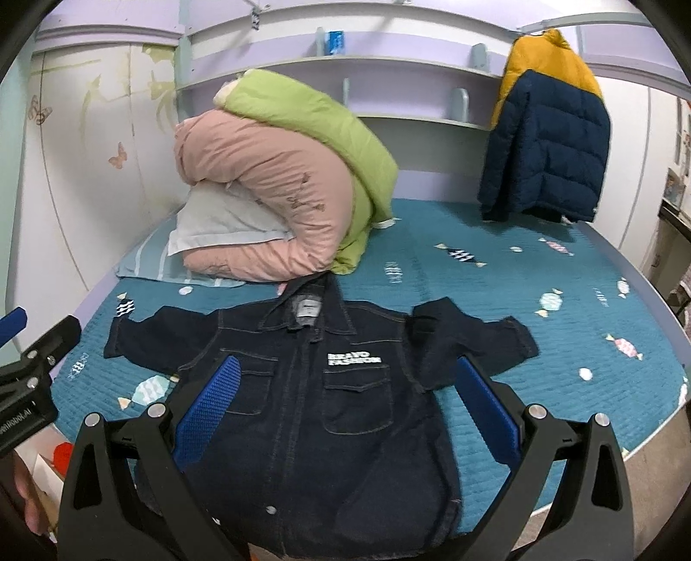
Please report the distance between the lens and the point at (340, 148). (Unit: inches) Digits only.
24.2
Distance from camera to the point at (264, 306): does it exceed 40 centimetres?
yes
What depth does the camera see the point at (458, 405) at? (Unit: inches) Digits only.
15.7
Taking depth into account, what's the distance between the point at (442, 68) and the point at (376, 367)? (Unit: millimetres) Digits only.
1105
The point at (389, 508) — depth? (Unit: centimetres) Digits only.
26.4
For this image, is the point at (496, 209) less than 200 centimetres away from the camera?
yes
